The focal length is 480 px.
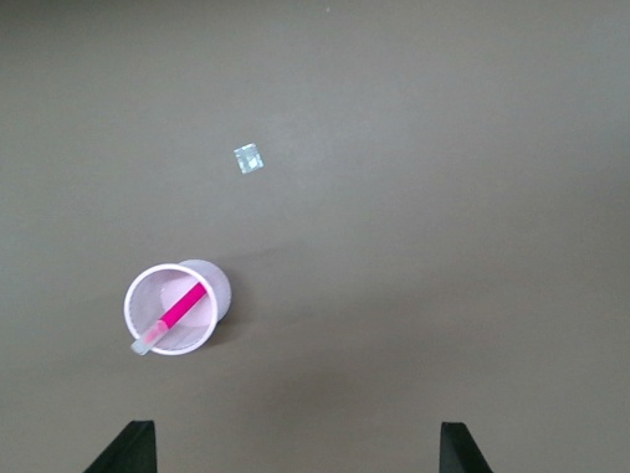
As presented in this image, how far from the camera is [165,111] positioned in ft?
1.798

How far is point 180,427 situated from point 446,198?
1.360ft

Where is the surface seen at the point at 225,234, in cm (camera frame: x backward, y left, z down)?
(-55.6, 10.2, -0.3)

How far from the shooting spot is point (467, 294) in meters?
0.562

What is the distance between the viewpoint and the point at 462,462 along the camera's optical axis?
121 millimetres

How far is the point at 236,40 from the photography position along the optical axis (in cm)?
54.4

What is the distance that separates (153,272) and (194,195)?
11.8 centimetres

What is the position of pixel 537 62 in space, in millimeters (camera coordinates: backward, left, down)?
(-547, -255, -199)

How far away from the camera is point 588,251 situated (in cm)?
56.0

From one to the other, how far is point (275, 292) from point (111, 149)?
9.65 inches

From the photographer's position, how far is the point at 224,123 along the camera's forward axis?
54.9 centimetres

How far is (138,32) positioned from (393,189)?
0.333 meters

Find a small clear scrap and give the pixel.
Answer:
[249, 159]

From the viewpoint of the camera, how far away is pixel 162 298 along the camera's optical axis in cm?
53.9

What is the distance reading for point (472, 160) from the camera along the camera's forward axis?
553 millimetres
